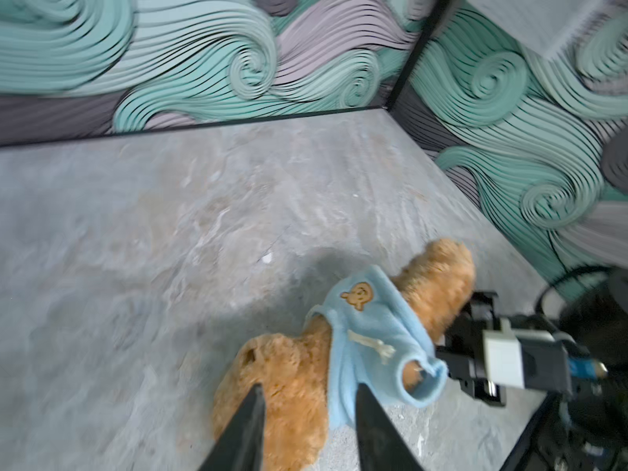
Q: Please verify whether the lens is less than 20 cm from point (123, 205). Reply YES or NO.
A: NO
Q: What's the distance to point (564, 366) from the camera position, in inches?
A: The depth is 7.0 in.
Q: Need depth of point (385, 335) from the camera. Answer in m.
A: Point (385, 335) sits about 0.229 m away.
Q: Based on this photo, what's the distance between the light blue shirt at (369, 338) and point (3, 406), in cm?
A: Around 35.7 cm.
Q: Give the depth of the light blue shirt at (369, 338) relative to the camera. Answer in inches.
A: I'd say 9.0 in.
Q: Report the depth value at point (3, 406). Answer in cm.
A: I'd say 24.4 cm.
